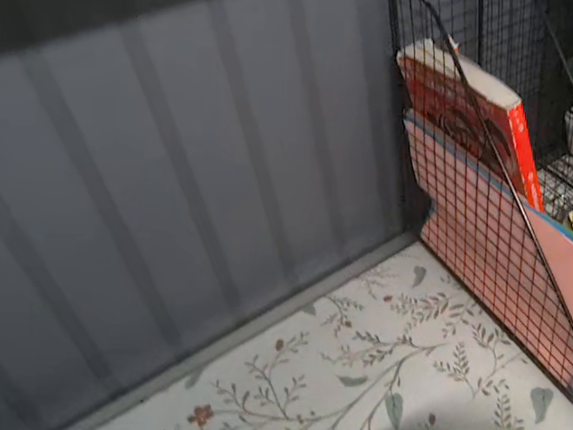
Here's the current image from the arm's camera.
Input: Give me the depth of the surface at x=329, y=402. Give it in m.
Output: About 0.489 m from the camera.
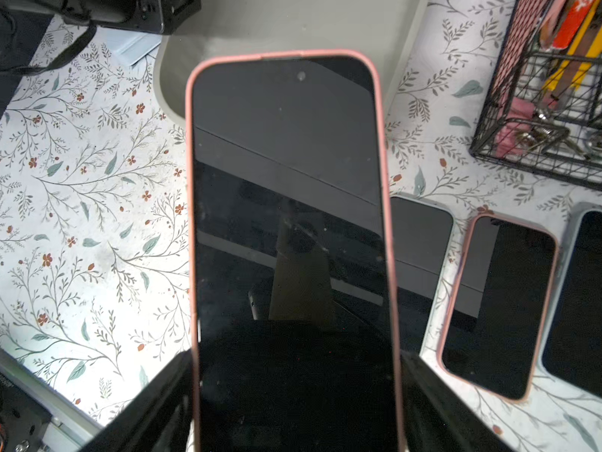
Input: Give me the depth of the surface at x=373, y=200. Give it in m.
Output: About 0.098 m from the camera.
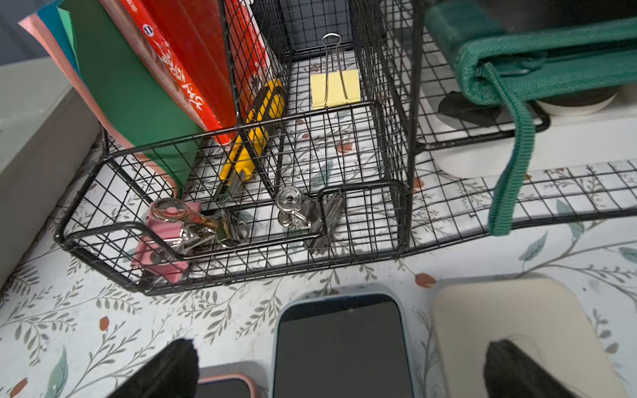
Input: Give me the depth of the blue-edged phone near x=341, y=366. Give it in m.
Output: About 0.164 m from the camera.
